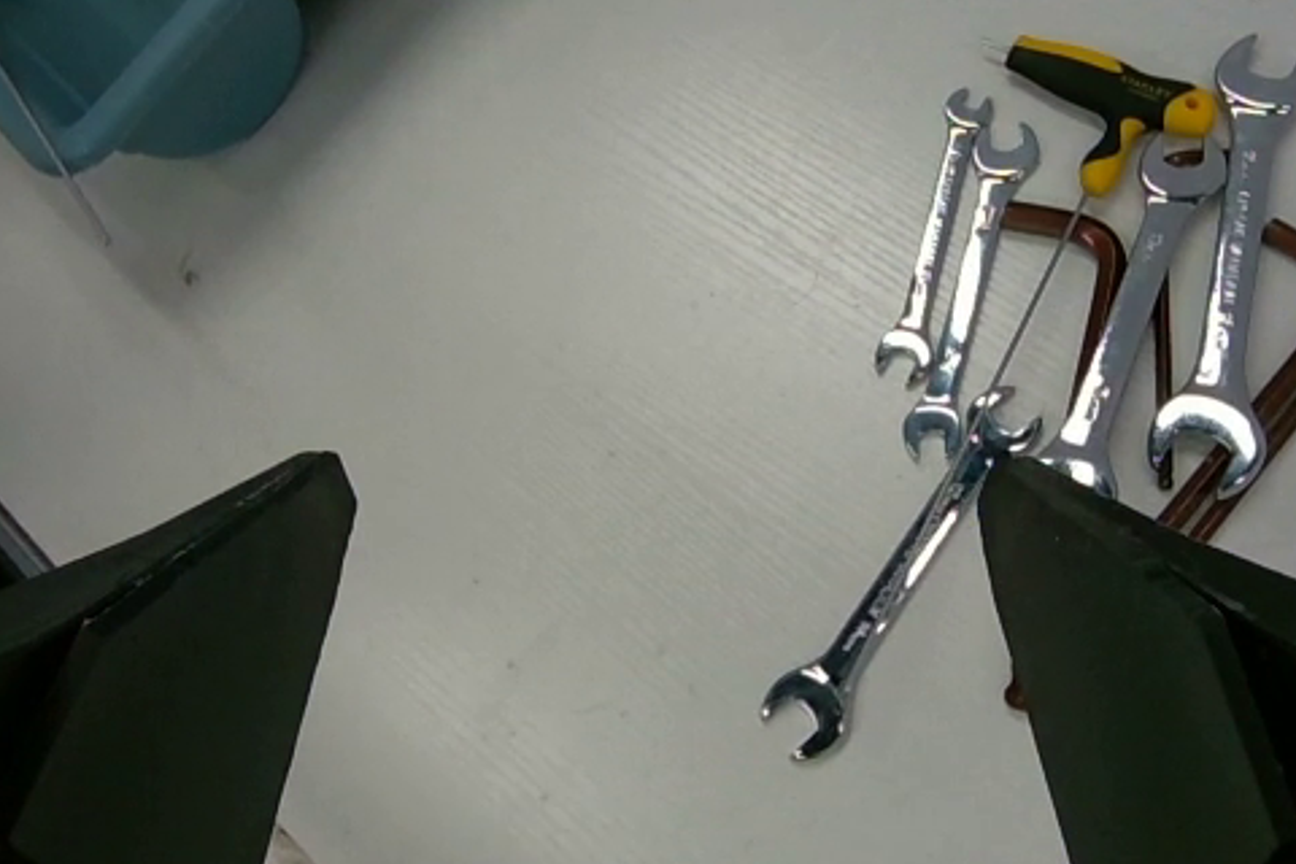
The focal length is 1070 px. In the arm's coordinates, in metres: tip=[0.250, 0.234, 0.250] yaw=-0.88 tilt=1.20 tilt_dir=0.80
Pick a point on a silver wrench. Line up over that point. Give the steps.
Silver wrench: at (1210, 406)
Where the gripper would land: (854, 605)
Error right in the picture ≈ 0.122 m
Error up in the picture ≈ 0.061 m
Picture right, in the arm's axes = (cos(yaw), sin(yaw)) = (cos(-0.88), sin(-0.88)) = (0.637, -0.771)
Picture up, in the arm's axes = (-sin(yaw), cos(yaw)) = (0.771, 0.637)
Move = error right × picture right + error up × picture up = 0.122 × (0.637, -0.771) + 0.061 × (0.771, 0.637) = (0.125, -0.055) m
Goal = tip + move = (0.250, 0.234) + (0.125, -0.055) = (0.375, 0.179) m
Length of the move = √(0.125² + (-0.055)²) = 0.137 m
Lined up to begin with (within 0.02 m)? 0.137 ≥ 0.02, so no
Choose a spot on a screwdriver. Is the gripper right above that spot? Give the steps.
Screwdriver: at (1094, 82)
Where the gripper would land: (854, 605)
Error right in the picture ≈ 0.101 m
Error up in the picture ≈ 0.185 m
Picture right, in the arm's axes = (cos(yaw), sin(yaw)) = (cos(-0.88), sin(-0.88)) = (0.637, -0.771)
Picture up, in the arm's axes = (-sin(yaw), cos(yaw)) = (0.771, 0.637)
Move = error right × picture right + error up × picture up = 0.101 × (0.637, -0.771) + 0.185 × (0.771, 0.637) = (0.207, 0.040) m
Goal = tip + move = (0.250, 0.234) + (0.207, 0.040) = (0.457, 0.274) m
Length of the move = √(0.207² + 0.040²) = 0.211 m
Lined up (within 0.02 m)? 0.211 ≥ 0.02, so no
